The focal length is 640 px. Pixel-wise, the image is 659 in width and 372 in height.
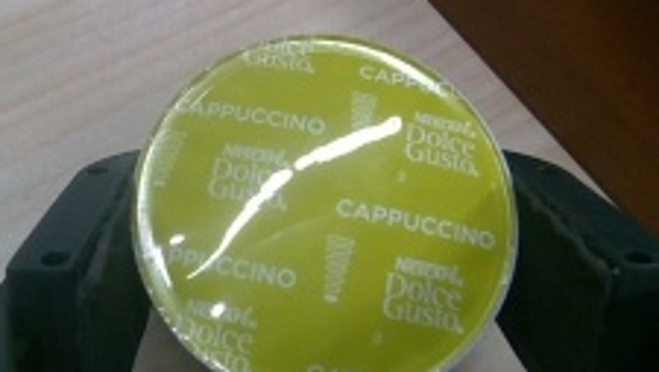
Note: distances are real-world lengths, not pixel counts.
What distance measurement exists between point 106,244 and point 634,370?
0.061m

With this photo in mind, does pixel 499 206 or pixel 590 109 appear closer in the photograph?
pixel 499 206

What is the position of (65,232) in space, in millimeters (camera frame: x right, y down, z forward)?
(-31, 5, 71)

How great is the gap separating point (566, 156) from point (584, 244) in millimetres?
72

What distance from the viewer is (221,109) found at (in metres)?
0.081

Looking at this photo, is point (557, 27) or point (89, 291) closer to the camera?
point (89, 291)

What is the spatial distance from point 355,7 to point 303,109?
0.250 ft

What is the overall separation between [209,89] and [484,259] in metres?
0.041

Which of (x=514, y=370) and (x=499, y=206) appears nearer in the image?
(x=499, y=206)

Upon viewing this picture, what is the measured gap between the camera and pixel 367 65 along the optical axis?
0.085 meters

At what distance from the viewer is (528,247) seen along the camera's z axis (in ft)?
0.287

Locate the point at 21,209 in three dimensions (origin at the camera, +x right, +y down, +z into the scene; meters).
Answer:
(-0.059, 0.005, 0.116)

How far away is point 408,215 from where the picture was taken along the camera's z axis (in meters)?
0.081

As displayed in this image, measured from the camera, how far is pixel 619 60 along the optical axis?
0.121 meters

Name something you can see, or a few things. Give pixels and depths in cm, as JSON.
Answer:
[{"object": "coffee capsule", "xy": [326, 215], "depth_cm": 7.9}]

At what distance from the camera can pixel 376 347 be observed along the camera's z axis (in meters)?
0.077

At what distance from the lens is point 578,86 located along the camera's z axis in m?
0.133

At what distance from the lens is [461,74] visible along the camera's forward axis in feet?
0.486
